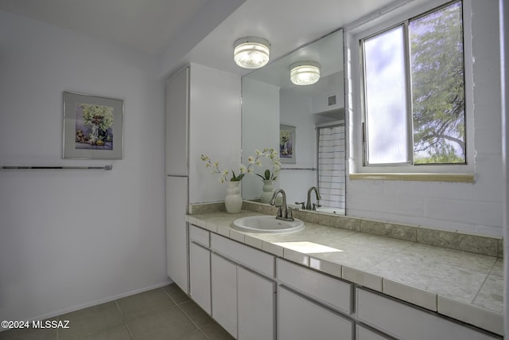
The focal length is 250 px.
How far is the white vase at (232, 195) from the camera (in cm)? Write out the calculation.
Opposite edges: (232, 181), (234, 213)
Actual size ~ 28.8 cm
Size in the image = sqrt((234 - 232)**2 + (213 - 181)**2) = 32 px
Distance = focal length * actual size / size in the image = 250 * 28.8 / 32 = 225.0 cm
